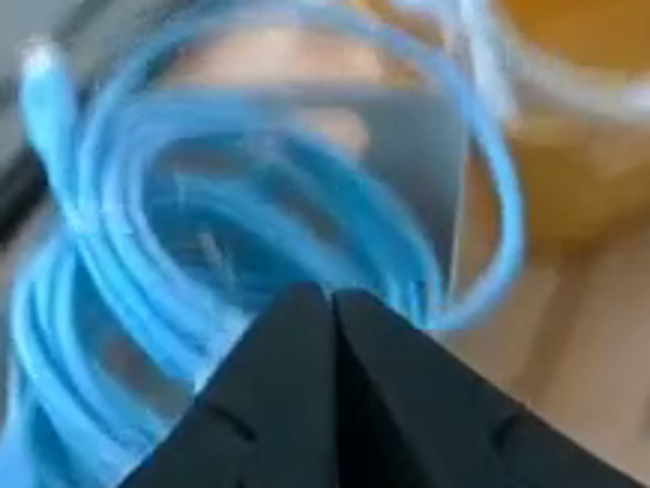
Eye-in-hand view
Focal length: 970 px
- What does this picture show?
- A blurry close-up shows a coiled blue cable beyond a black gripper's fingers, with a white cord-like item and something orange-yellow at the upper right.
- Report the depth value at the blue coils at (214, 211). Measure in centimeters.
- 34.3 centimeters
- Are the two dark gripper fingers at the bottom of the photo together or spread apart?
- together
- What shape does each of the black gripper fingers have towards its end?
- Each finger tapers to a narrow tip.
